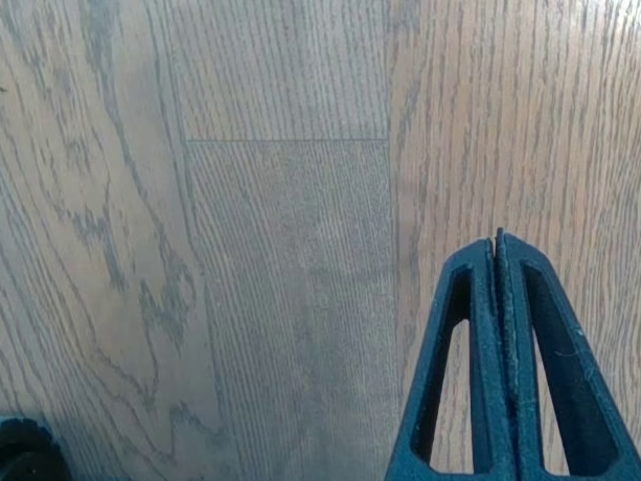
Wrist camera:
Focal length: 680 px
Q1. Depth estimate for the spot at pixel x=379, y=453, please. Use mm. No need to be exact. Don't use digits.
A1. Four hundred seventy-eight millimetres.

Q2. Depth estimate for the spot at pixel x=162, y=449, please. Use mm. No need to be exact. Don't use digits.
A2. Five hundred twelve millimetres.

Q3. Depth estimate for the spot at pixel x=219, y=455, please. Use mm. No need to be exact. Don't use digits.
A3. Five hundred three millimetres.

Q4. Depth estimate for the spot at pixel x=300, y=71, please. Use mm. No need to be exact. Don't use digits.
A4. Four hundred eight millimetres.

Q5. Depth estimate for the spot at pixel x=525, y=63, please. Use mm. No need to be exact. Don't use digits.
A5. Three hundred seventy-nine millimetres.

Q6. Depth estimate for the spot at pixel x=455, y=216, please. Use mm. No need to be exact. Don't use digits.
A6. Four hundred thirteen millimetres.

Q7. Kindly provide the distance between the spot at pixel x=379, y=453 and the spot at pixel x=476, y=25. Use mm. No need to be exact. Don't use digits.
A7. Two hundred ninety-seven millimetres.

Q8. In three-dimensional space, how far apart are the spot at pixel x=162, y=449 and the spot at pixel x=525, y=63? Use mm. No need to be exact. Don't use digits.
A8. Three hundred seventy-one millimetres.

